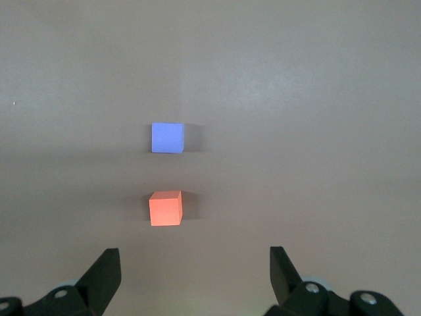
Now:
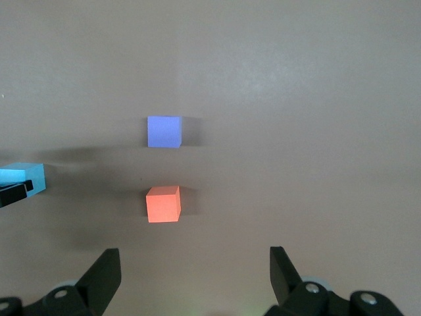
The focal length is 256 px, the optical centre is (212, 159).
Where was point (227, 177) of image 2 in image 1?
[227, 182]
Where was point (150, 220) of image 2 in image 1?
[152, 224]
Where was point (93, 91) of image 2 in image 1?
[100, 99]
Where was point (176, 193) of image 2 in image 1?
[178, 197]
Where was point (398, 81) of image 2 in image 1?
[391, 90]
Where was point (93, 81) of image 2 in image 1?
[100, 90]
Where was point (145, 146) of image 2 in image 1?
[149, 152]
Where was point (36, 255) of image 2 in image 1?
[40, 258]
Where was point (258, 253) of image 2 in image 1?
[258, 257]
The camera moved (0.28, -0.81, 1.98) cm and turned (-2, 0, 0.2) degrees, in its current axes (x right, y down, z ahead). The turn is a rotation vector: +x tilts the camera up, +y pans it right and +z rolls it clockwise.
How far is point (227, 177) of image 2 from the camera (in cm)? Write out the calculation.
Same point in image 1: (227, 182)
Lens distortion: small
With the camera's turn undone = (227, 182) rotated by (2, 0, -0.2) degrees = (227, 173)
Parallax in y = 173 - 177 = -4 px, too small to triangulate
Depth by eye ~ 57.4 cm
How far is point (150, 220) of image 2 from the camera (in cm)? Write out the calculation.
Same point in image 1: (152, 224)
Lens distortion: small
With the camera's turn undone = (152, 224) rotated by (2, 0, -0.2) degrees = (153, 215)
Parallax in y = 215 - 220 = -5 px, too small to triangulate
Depth by eye ~ 53.0 cm
